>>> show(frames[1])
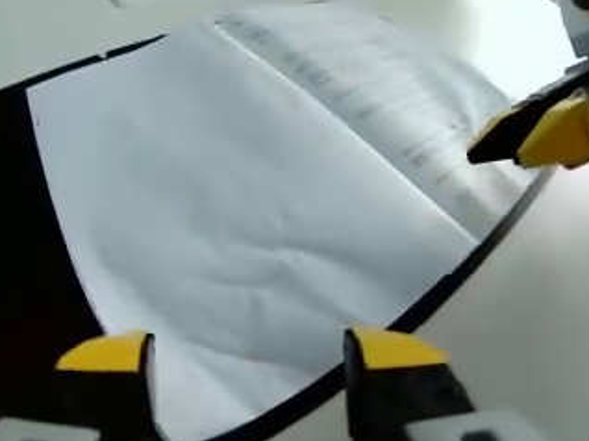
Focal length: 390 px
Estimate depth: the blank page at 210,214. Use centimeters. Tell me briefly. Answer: Estimated at 20.4 cm.
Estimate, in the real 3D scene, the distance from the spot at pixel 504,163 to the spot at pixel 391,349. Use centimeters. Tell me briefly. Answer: The distance is about 20.8 cm.
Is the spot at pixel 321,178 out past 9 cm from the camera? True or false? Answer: true
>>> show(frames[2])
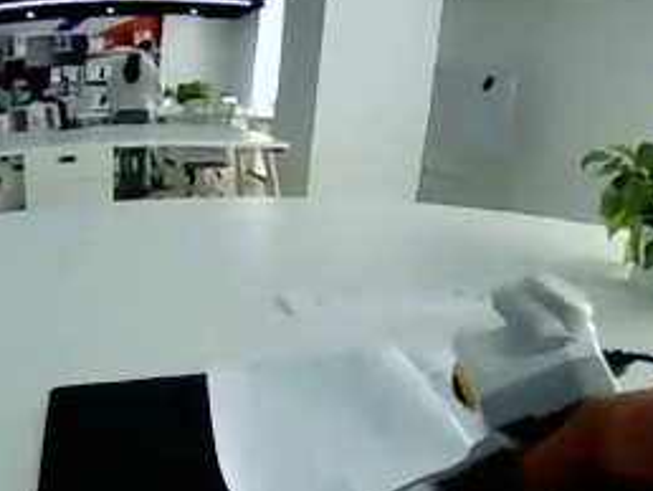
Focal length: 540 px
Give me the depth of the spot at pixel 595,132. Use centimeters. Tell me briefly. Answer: Its depth is about 270.3 cm.
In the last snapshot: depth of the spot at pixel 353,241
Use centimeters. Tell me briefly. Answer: I'd estimate 88.3 cm.
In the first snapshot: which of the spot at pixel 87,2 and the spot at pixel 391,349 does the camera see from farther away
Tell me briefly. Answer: The spot at pixel 87,2, it's more distant.
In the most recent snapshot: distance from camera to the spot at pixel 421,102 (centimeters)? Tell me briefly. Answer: The spot at pixel 421,102 sits about 314.8 cm away.
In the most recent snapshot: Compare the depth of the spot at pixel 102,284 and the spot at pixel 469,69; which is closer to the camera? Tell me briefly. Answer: The spot at pixel 102,284, it seems.
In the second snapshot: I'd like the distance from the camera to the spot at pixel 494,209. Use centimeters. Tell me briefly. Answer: Estimated at 341.0 cm.
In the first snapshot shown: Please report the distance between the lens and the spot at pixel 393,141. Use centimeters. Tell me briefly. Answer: Its depth is about 25.0 cm.
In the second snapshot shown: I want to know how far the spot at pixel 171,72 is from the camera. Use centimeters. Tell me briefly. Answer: The depth is 659.6 cm.
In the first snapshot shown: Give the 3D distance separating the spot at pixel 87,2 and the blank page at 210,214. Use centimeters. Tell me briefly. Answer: Close to 36.7 cm.
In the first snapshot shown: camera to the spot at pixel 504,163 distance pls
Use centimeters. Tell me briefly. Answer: Around 24.9 cm.
